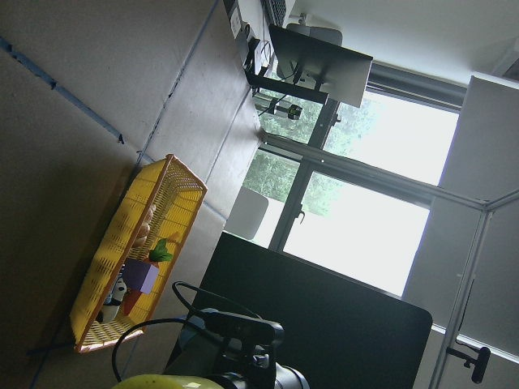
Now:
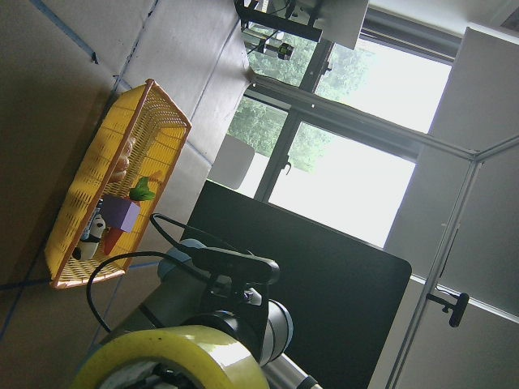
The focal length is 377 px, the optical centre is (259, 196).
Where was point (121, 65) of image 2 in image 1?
[144, 141]
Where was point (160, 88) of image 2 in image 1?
[178, 161]
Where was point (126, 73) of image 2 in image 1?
[148, 148]
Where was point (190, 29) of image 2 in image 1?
[206, 103]
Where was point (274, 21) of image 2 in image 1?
[283, 87]
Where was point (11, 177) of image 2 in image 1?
[45, 249]
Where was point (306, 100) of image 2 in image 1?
[316, 156]
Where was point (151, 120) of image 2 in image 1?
[170, 186]
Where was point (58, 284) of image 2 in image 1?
[82, 348]
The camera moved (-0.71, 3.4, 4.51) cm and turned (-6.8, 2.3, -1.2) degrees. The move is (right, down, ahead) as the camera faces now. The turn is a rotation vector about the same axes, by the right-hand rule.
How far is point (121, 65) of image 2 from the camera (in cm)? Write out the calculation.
Same point in image 1: (144, 141)
Lens distortion: small
Without the rotation = (144, 141) rotated by (6.8, -2.3, 1.2) degrees = (126, 91)
Disparity in y = 91 - 65 = 26 px
Pixels from centre = 91 - 196 = -105 px
Depth = (focal length · move down - pixels from centre · move ahead) / disparity = (377 · 3.4 - (-105) · 4.51) / 26 = (1281.8 - (-473.55)) / 26 = 1755.35 / 26 = 67.5 cm
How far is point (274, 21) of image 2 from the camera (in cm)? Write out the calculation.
Same point in image 1: (283, 87)
Lens distortion: small
Without the rotation = (283, 87) rotated by (6.8, -2.3, 1.2) degrees = (271, 37)
Disparity in y = 37 - 21 = 16 px
Pixels from centre = 37 - 196 = -159 px
Depth = (focal length · move down - pixels from centre · move ahead) / disparity = (377 · 3.4 - (-159) · 4.51) / 16 = (1281.8 - (-717.09)) / 16 = 1998.89 / 16 = 124.9 cm
